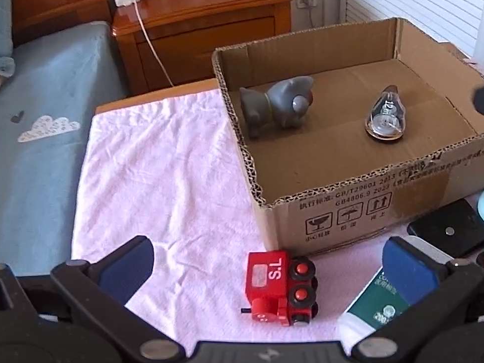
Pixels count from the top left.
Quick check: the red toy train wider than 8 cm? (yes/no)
no
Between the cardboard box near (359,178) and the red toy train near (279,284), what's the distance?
9.0 cm
